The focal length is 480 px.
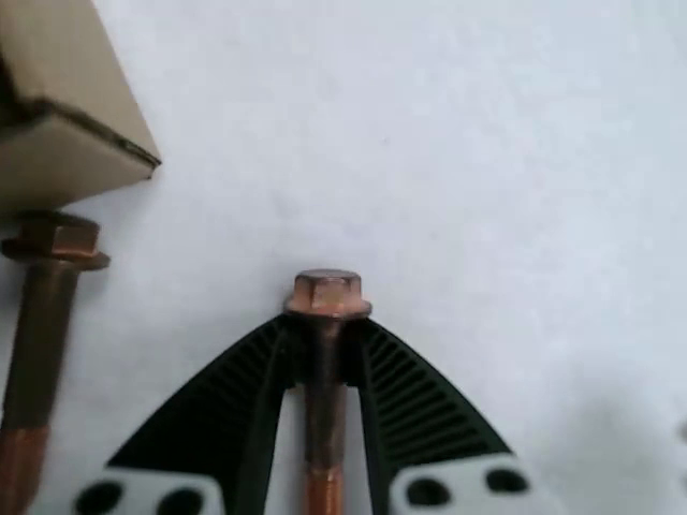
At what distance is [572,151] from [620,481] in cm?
9.0

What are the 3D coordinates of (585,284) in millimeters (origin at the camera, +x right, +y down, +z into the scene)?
(65, 7, 130)

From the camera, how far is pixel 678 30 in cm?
13.5

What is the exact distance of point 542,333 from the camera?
0.129 metres

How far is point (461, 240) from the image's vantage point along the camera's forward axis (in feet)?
0.417

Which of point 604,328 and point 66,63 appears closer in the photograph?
point 66,63

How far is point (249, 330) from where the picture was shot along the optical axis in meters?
0.122

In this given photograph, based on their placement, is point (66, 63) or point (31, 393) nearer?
point (66, 63)

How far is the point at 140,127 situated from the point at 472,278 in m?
0.089

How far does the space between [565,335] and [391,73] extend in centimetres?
8.3

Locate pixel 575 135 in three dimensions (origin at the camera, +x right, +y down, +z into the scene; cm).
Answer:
(6.2, -3.3, 13.1)

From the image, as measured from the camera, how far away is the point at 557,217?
13.0cm

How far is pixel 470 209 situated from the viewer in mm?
128

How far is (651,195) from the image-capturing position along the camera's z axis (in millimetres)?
132

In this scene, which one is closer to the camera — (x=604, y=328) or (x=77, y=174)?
(x=77, y=174)

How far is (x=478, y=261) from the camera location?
0.418ft

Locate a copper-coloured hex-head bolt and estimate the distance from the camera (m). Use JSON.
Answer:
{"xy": [324, 295], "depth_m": 0.111}

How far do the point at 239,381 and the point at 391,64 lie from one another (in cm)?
8.7
